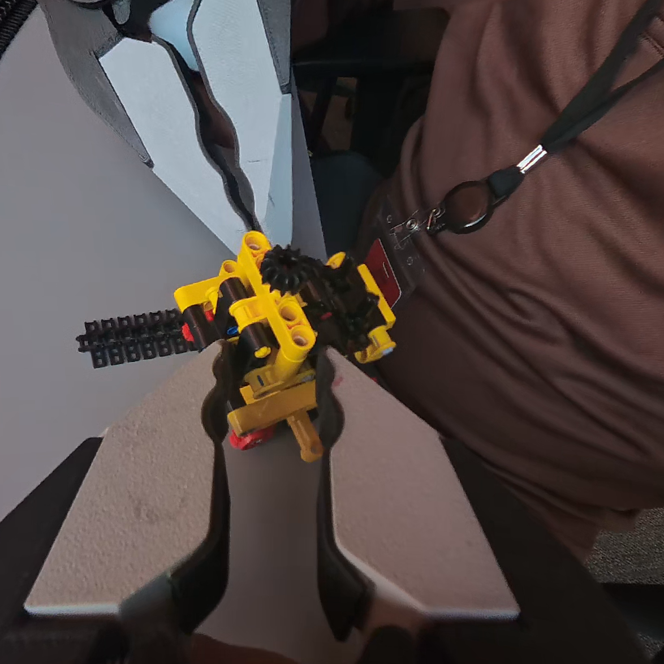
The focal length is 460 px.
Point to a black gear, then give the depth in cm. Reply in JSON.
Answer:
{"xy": [285, 268], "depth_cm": 14.8}

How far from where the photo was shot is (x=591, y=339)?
27.5 cm

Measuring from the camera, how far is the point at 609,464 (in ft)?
1.04

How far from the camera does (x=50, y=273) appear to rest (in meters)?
0.19

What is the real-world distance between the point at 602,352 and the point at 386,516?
246 mm

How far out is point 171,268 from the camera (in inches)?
8.13

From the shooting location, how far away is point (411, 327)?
347 mm

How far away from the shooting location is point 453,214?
12.40 inches

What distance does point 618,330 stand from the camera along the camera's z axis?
271mm

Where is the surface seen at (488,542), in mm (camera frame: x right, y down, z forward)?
(25, 34, 72)

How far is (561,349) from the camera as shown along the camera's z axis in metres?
0.28

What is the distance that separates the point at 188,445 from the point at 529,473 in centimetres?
32.0

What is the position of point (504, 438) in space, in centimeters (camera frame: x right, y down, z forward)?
(11.9, 7.8, 33.1)

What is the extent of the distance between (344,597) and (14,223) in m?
0.21
